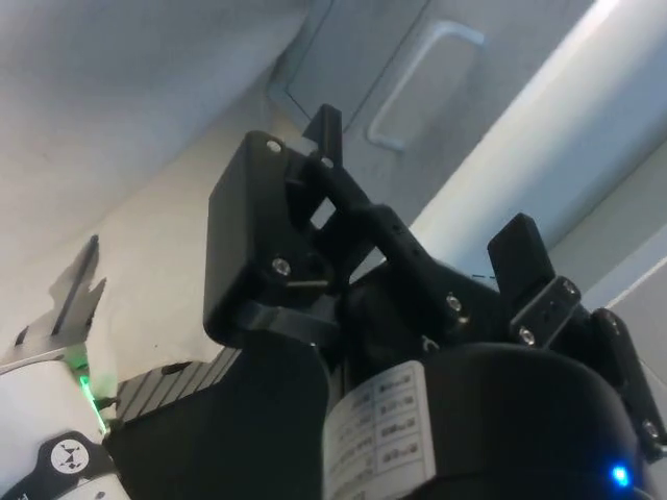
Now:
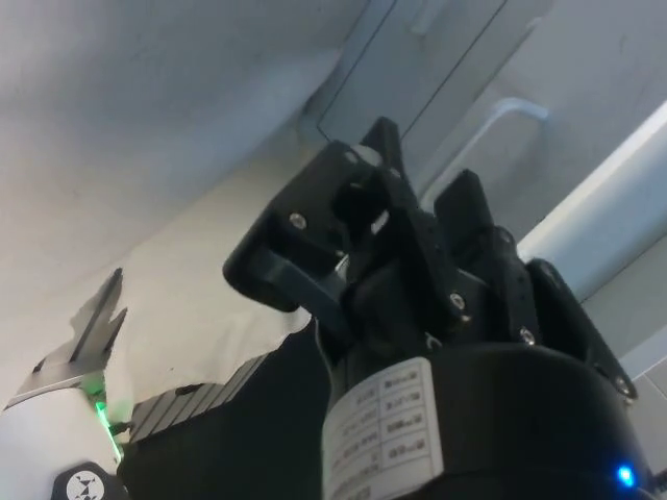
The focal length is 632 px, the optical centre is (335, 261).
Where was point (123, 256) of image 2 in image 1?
[97, 223]
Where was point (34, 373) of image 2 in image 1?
[17, 345]
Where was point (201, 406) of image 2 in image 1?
[189, 387]
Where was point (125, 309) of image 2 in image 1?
[104, 280]
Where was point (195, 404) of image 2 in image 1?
[183, 384]
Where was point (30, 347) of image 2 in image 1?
[10, 316]
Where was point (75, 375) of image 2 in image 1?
[58, 347]
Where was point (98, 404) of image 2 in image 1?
[82, 378]
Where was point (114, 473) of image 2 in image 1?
[99, 443]
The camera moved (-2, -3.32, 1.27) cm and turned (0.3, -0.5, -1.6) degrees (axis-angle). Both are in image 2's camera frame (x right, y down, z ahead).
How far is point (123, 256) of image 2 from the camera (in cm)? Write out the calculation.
Same point in image 1: (97, 223)
Lens distortion: small
With the camera's turn undone = (97, 223) rotated by (-0.3, 0.5, 1.6) degrees = (104, 220)
Disparity in y = 220 - 256 = -36 px
Pixels from centre = 220 - 261 = -41 px
Depth = (focal length · move down - pixels from centre · move ahead) / disparity = (632 · (-3.32) - (-41) · 1.27) / (-36) = (-2098.24 - (-52.07)) / (-36) = -2046.17 / (-36) = 56.8 cm
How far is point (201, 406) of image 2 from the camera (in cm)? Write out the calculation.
Same point in image 1: (189, 387)
Lens distortion: small
With the camera's turn undone = (189, 387) rotated by (-0.3, 0.5, 1.6) degrees = (191, 386)
Disparity in y = 386 - 406 = -20 px
Pixels from centre = 386 - 261 = 125 px
Depth = (focal length · move down - pixels from centre · move ahead) / disparity = (632 · (-3.32) - 125 · 1.27) / (-20) = (-2098.24 - 158.75) / (-20) = -2256.99 / (-20) = 112.8 cm
